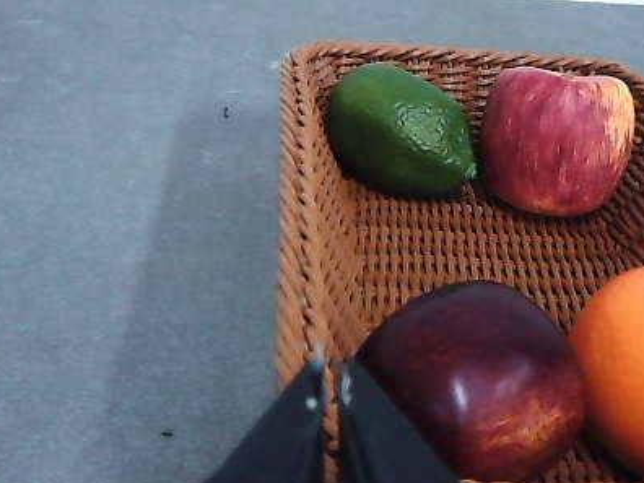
### Using depth, how far is point (308, 215) from the red apple at (556, 139)?
a) 0.078 m b) 0.045 m c) 0.234 m d) 0.135 m
d

### How much further from the lens than point (308, 215) is the red apple at (556, 139)?
a) 0.070 m b) 0.106 m c) 0.030 m d) 0.046 m
a

### I'd like the distance from the camera to point (394, 106).
a) 0.835 m b) 0.537 m c) 0.346 m
c

### Which object has the greater depth, point (574, 85) or point (630, 420)?
a) point (630, 420) b) point (574, 85)
b

### Does the camera see the dark plum-coloured fruit at (483, 374) at a greater distance than point (189, 23)?
a) No b) Yes
a

